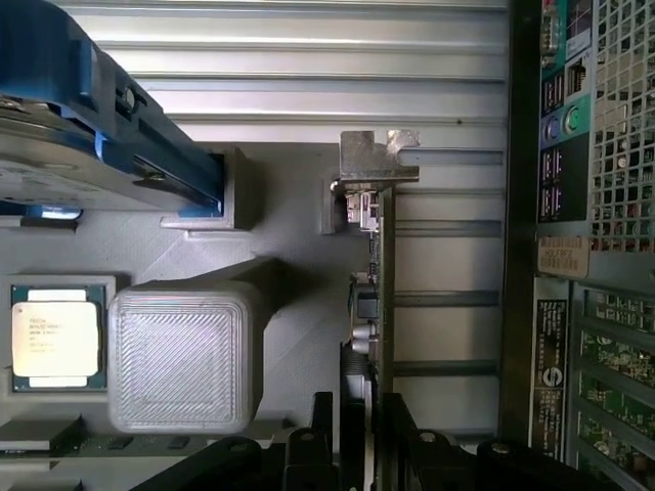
Of the two, the spot at pixel x=175, y=475 and the spot at pixel x=319, y=16, the farther is the spot at pixel x=319, y=16.
Relative to the camera, the spot at pixel x=156, y=238 sits at a depth of 8.5 inches.
The distance between the lens and the spot at pixel x=294, y=358 is 8.6 inches.
The z-distance from the camera to the spot at pixel x=413, y=219 is 8.9 inches.
